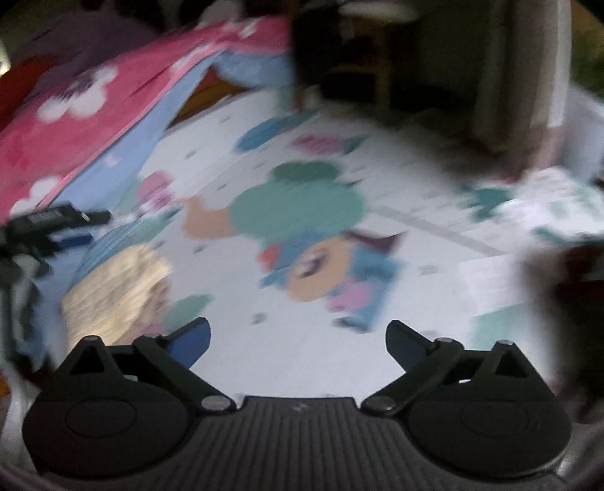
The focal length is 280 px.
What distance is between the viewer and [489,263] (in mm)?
517

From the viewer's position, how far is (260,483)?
0.035m

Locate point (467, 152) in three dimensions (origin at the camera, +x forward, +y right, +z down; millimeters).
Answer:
(814, 586, -366)

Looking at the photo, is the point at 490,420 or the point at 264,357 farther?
the point at 264,357

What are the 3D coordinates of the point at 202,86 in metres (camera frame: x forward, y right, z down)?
(0.725, -0.303, -0.531)

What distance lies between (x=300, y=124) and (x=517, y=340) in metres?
1.041

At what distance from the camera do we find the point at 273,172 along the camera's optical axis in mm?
823

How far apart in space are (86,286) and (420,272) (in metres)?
0.692

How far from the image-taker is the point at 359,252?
584mm

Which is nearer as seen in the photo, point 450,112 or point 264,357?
point 264,357

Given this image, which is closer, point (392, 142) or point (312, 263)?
point (312, 263)

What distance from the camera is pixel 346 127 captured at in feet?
3.244

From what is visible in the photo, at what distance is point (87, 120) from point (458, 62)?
140.7cm

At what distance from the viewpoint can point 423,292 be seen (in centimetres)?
49.9

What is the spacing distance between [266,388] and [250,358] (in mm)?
62

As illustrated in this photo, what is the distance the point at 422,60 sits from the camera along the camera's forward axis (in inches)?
39.34

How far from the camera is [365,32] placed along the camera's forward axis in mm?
717
